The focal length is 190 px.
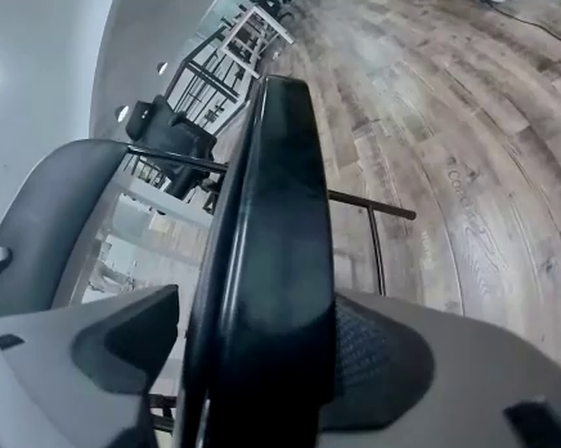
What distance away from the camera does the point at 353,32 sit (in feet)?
3.640

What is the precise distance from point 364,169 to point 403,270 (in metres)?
0.400

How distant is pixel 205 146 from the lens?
41.22 inches

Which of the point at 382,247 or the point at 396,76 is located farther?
the point at 396,76

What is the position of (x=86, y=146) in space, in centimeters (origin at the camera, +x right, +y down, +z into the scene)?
(-55.7, -21.2, 36.4)

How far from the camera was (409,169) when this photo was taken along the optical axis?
605 millimetres

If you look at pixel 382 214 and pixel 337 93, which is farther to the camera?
pixel 337 93

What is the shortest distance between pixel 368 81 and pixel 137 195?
47.06 inches

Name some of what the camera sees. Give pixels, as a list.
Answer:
- backrest (39, 215)

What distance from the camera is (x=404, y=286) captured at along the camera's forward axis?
51.4 centimetres

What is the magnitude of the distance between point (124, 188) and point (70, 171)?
164 mm

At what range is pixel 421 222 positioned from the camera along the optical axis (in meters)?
0.536

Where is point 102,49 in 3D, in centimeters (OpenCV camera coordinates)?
(-237.6, -237.8, 131.4)

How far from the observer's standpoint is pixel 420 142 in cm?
59.9

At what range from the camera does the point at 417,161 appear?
592mm

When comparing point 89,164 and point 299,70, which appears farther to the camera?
point 299,70

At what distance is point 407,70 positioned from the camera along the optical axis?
27.37 inches

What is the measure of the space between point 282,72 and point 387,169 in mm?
1912
